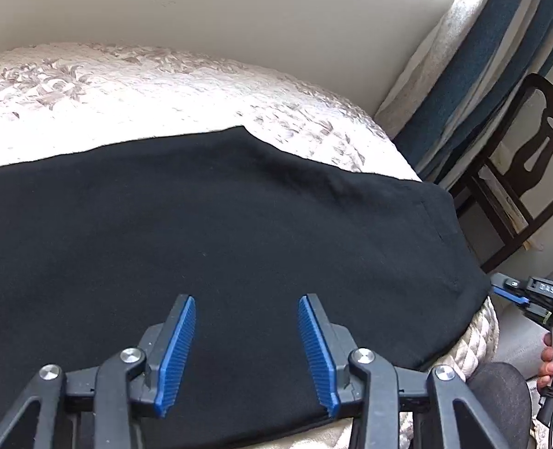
Which one is more in the foreground, the quilted bedspread seen at 139,94 or the black pants seen at 176,260? Use a full sentence.
Comparing how far the quilted bedspread seen at 139,94 and the black pants seen at 176,260 are from the camera, the nearer is the black pants.

What's the depth to point 139,223? Use a full sentence.
The distance between the camera and point 139,223 comes out to 16.4cm.

So how far away from us is point 200,209 in this picture? Use a full sentence.
The camera sees point 200,209 at a depth of 19.1cm.

